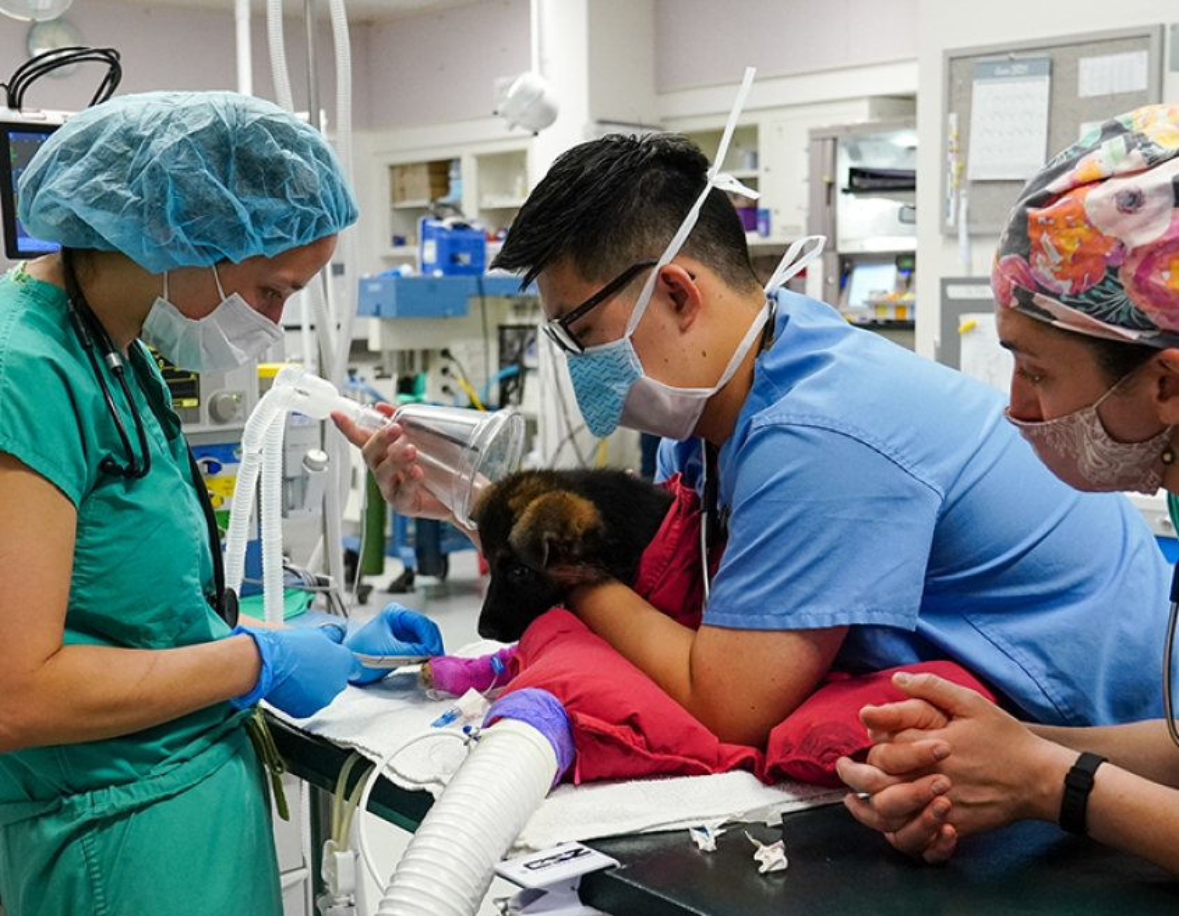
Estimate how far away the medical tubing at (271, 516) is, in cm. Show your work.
Endpoints: (274, 415), (271, 622)
Actual size ~ 30.4 cm
Size in the image = sqrt((274 - 271)**2 + (622 - 415)**2) = 207 px
Focal length ~ 1240 px
Distance = focal length * actual size / size in the image = 1240 * 30.4 / 207 = 182.1 cm
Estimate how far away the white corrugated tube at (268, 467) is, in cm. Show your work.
Endpoints: (335, 386), (227, 587)
Actual size ~ 33.1 cm
Size in the image = sqrt((335 - 227)**2 + (587 - 386)**2) = 228 px
Distance = focal length * actual size / size in the image = 1240 * 33.1 / 228 = 180.0 cm
